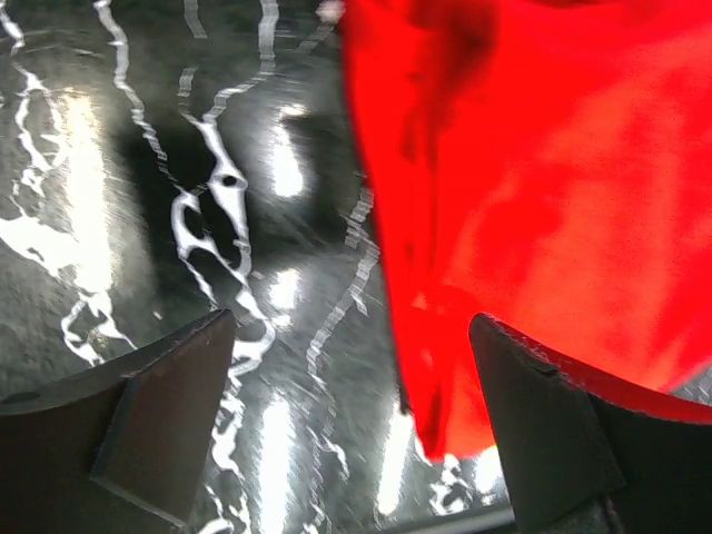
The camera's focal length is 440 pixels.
Operator: What distance separates point (454, 100) from point (346, 204), in inches? A rough figure will do. Just the number.
Robot: 2
Operator: How far into the scene is point (381, 450), counting from the camera, in inches? A rough figure will do. Just the number.
Robot: 9
Operator: If you measured straight from point (551, 165) to point (381, 450) with a ruler, what would you get, in inches? A rough figure will do. Just the number.
Robot: 6
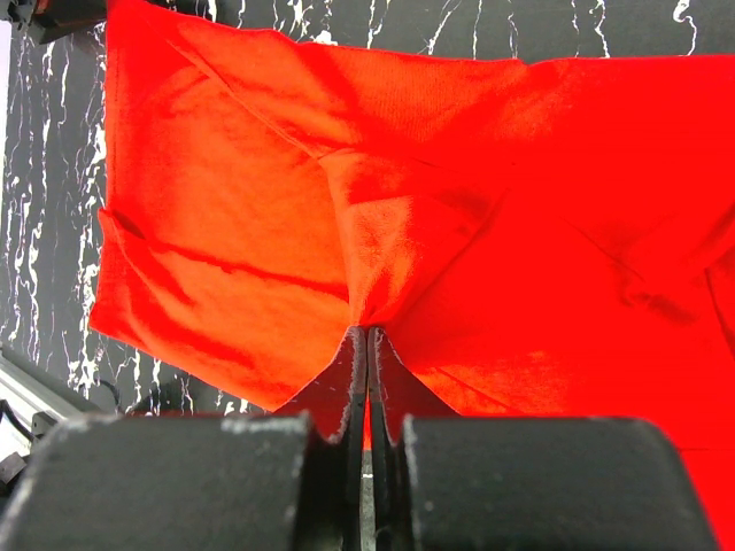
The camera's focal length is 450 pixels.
Operator: What distance separates point (320, 78) from point (71, 284), in inches? A rough figure will do. Just the number.
Robot: 16
Operator: How far into the scene is point (320, 78), counting from the camera, in inches? A rough figure will do. Just the number.
Robot: 12
Operator: If you measured straight from point (647, 239) to point (459, 333) with a ruler, what would you get, in inches? A rough figure will do. Just the number.
Robot: 4
